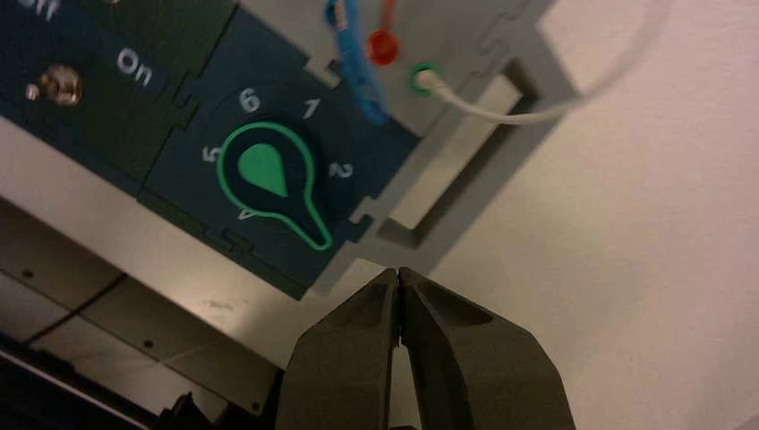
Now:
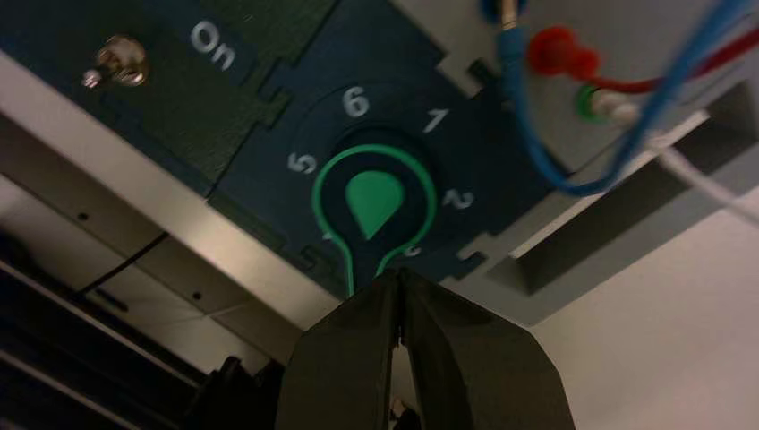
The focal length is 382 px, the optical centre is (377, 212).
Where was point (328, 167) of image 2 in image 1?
[225, 147]
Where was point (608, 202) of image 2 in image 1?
[465, 166]
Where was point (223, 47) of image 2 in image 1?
[142, 68]
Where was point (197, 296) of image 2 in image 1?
[148, 343]
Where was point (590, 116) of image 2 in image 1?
[421, 92]
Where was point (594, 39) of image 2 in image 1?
[409, 37]
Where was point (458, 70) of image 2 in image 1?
[320, 68]
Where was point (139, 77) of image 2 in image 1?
[74, 97]
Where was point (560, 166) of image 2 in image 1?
[409, 132]
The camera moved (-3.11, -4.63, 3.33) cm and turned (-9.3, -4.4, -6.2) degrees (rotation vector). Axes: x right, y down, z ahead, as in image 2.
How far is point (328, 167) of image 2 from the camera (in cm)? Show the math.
Same point in image 1: (225, 147)
Lens distortion: small
Corrected for the turn = (225, 147) rotated by (9.3, 4.4, 6.2) degrees = (263, 69)
Shift in y = 69 - 167 = -98 px
Pixels from centre = 69 - 212 = -143 px
Depth = (focal length × move down - pixels from centre × move ahead) / shift = (382 × (-4.63) - (-143) × 3.33) / (-98) = (-1768.66 - (-476.19)) / (-98) = -1292.47 / (-98) = 13.2 cm
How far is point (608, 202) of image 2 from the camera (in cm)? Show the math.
Same point in image 1: (465, 166)
Lens distortion: small
Corrected for the turn = (465, 166) rotated by (9.3, 4.4, 6.2) degrees = (508, 112)
Shift in x = 508 - 608 = -100 px
Pixels from centre = 508 - 377 = 131 px
Depth = (focal length × move right - pixels from centre × move ahead) / shift = (382 × (-3.11) - 131 × 3.33) / (-100) = (-1188.02 - 436.23) / (-100) = -1624.25 / (-100) = 16.2 cm
